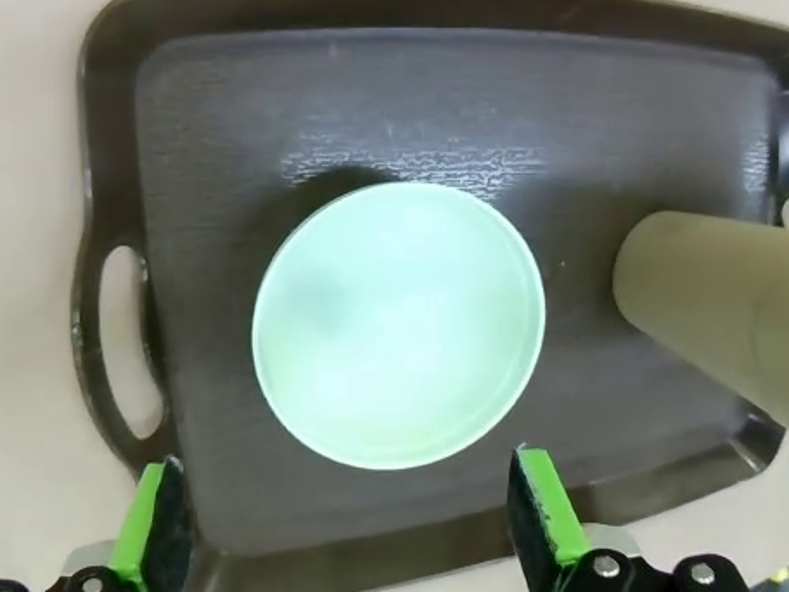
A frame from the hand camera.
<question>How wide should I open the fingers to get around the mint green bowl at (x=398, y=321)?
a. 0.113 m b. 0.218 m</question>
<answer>a.</answer>
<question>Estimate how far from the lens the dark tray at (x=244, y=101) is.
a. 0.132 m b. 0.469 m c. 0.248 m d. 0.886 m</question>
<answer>c.</answer>
